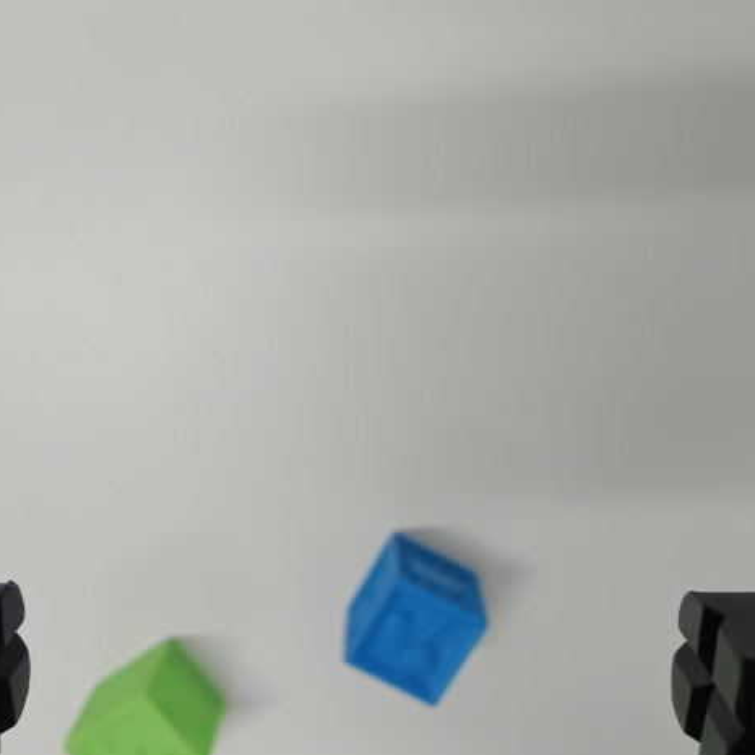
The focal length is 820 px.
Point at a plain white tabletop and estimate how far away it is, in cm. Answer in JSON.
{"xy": [356, 244], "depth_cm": 41.2}
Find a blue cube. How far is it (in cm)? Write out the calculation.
Location: (416, 619)
Edge pixels: (383, 681), (448, 559)
Apparent size = sqrt((448 - 383)^2 + (681 - 559)^2) = 138 px
Real size: about 7.2 cm
Distance = focal length * real size / apparent size = 820 * 7.2 / 138 = 42.8 cm
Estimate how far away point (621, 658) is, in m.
0.467
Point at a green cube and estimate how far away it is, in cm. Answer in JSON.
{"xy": [145, 715], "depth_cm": 41.6}
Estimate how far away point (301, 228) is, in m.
0.410
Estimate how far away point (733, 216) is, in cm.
40.7
